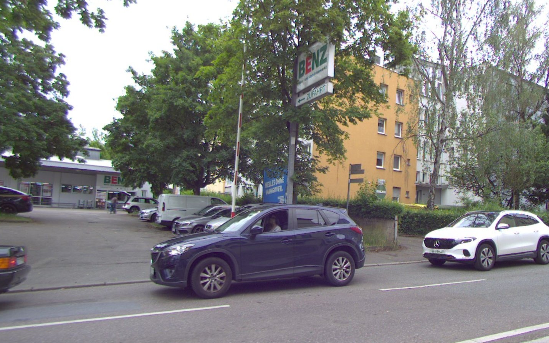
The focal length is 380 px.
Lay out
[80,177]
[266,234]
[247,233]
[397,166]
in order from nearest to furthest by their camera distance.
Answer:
[247,233], [266,234], [397,166], [80,177]

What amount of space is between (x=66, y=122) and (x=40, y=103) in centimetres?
141

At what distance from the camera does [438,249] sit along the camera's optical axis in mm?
10066

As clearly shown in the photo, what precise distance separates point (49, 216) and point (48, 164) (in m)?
27.7

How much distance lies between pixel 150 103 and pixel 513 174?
772 inches

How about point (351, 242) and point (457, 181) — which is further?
point (457, 181)

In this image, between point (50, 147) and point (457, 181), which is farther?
point (457, 181)

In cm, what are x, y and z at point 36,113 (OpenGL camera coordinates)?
(-1220, 282, -2065)

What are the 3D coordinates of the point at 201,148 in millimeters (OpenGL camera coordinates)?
(-3919, 1176, -20971)

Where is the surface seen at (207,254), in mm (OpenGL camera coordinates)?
(-1166, -1401, -6682)

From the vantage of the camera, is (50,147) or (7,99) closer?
(7,99)

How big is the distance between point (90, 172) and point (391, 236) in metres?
44.2

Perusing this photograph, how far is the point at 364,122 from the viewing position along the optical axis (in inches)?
1199

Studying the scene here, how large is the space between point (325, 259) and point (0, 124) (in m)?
19.4

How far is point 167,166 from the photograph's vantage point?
67.2 ft

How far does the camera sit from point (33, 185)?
46903 mm

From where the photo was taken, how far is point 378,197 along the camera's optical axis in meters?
15.3

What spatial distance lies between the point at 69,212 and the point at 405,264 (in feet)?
80.9

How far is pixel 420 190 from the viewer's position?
109 ft

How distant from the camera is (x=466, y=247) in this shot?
31.4 ft

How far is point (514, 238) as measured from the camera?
10.3m

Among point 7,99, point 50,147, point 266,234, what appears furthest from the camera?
point 50,147

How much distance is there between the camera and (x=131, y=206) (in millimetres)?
35057
